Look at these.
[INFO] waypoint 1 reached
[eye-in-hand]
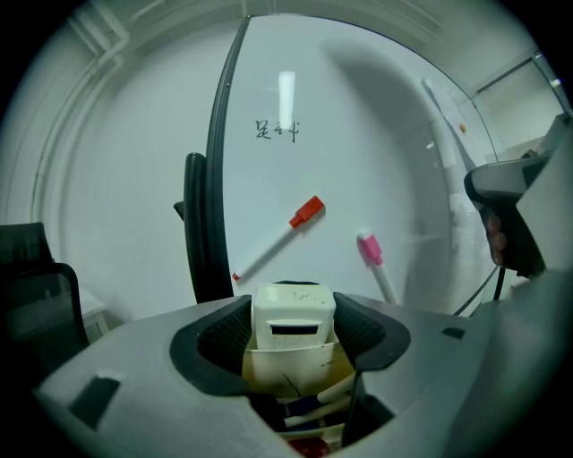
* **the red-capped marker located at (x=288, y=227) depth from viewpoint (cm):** 12.4
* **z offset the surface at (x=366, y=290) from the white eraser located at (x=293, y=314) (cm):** 6.9
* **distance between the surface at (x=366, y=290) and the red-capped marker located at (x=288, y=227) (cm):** 11.6
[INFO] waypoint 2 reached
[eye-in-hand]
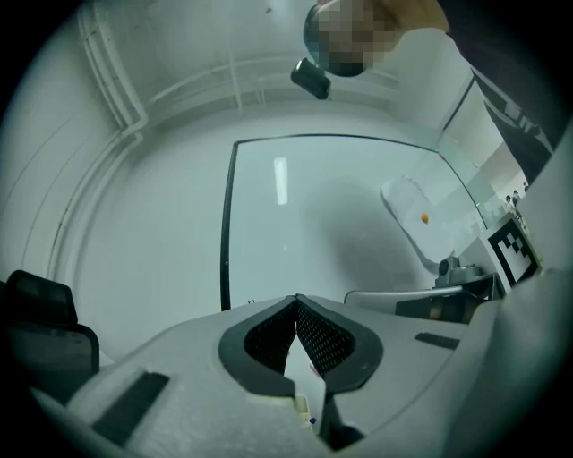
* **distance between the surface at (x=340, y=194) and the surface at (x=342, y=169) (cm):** 10.4
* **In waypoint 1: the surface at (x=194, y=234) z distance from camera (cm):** 11.5
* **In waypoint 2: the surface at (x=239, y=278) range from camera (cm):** 25.8
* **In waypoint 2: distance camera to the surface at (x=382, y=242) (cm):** 28.6
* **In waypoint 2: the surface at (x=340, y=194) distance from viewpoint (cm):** 34.2
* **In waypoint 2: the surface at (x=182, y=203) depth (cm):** 34.0
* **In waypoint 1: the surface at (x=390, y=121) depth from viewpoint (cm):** 13.5
